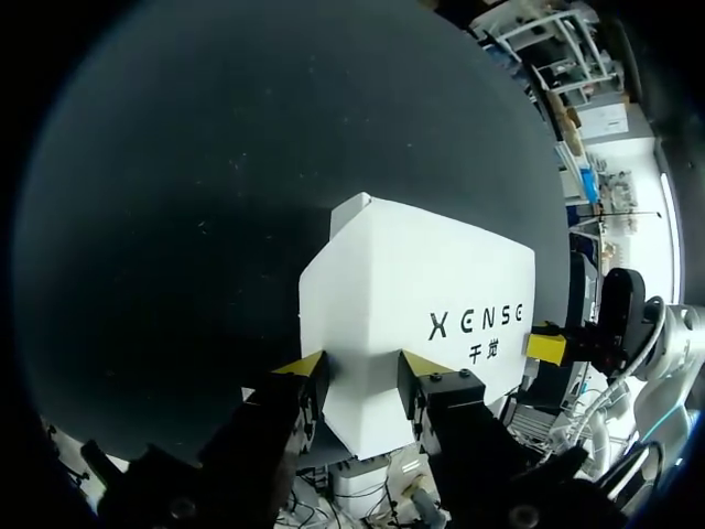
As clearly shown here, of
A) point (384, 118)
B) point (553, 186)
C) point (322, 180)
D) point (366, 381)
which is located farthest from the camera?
point (553, 186)

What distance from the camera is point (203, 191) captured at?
0.099 metres

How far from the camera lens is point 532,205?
292 millimetres

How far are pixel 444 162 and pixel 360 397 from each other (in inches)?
7.74

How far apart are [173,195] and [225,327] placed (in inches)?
3.12

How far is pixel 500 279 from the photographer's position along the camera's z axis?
0.158 m

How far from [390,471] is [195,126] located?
1.769 m

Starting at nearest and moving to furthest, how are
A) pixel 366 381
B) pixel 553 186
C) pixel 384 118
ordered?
pixel 366 381
pixel 384 118
pixel 553 186

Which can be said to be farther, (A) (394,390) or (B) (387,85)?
(B) (387,85)

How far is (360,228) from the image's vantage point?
10.8cm

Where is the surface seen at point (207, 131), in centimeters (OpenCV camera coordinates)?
(-9.3, -8.4, 9.6)

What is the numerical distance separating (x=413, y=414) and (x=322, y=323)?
6.4 cm

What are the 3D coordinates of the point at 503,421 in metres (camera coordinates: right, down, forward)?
(0.989, 1.043, 1.152)

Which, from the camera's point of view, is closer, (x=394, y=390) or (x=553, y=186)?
(x=394, y=390)

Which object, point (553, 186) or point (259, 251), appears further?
point (553, 186)

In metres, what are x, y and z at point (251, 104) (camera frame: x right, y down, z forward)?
(-0.072, -0.109, 0.107)

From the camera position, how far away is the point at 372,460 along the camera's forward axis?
0.731 meters

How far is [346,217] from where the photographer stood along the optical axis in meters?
0.115

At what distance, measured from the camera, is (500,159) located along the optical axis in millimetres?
242

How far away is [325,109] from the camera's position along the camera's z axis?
0.432 ft

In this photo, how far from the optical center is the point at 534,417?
1.146m

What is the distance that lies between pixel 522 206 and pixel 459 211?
0.166 metres
